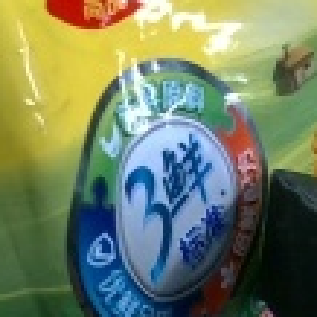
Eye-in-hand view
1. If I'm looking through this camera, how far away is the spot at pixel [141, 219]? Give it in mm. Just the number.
79
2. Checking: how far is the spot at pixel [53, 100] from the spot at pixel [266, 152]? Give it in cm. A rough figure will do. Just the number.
4
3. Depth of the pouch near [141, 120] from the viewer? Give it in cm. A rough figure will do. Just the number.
8
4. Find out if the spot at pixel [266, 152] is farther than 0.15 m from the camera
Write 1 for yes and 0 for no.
0
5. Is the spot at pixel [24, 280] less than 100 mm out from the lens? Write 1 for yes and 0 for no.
1
